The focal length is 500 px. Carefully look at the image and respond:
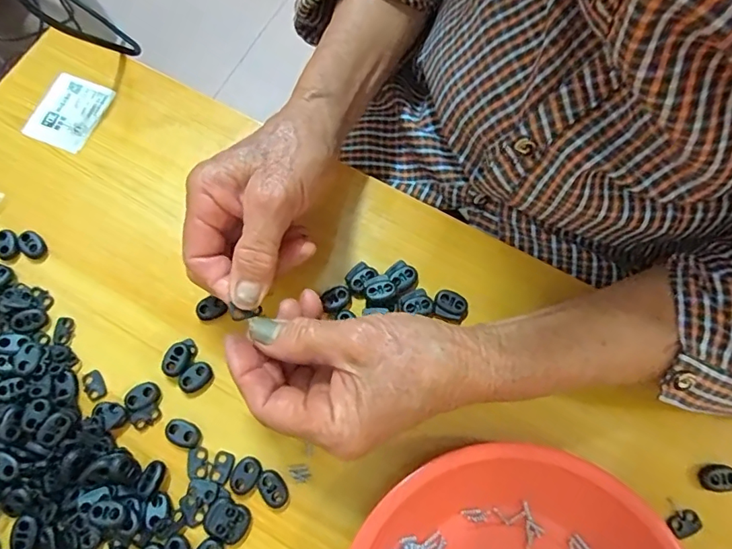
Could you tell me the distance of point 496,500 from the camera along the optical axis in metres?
0.30

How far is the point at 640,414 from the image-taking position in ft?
1.06

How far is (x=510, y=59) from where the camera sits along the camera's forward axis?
0.975 ft

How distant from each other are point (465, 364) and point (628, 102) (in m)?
0.16

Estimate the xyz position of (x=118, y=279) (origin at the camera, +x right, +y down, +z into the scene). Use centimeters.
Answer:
(-17.2, 0.3, 33.7)

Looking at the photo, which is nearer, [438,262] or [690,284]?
[690,284]

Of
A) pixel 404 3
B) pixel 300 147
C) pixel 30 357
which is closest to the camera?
pixel 300 147

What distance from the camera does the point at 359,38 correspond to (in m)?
0.32

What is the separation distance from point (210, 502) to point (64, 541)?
0.08 metres

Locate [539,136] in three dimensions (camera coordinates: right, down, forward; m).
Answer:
(0.097, -0.078, 0.288)

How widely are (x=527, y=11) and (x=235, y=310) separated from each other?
0.24 meters

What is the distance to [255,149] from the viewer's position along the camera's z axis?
0.885 ft

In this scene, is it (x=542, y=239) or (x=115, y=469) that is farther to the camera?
(x=542, y=239)

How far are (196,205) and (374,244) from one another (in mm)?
133

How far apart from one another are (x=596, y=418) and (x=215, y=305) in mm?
252

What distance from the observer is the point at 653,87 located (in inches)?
8.07

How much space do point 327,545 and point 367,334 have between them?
0.14 metres

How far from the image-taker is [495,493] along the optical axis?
0.983ft

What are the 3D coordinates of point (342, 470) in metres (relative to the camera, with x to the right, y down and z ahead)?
(-0.015, 0.120, 0.307)

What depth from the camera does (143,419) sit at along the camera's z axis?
0.30m

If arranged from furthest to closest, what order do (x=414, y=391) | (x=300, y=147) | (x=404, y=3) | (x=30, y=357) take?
(x=404, y=3) → (x=30, y=357) → (x=300, y=147) → (x=414, y=391)

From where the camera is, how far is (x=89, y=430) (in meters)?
0.29
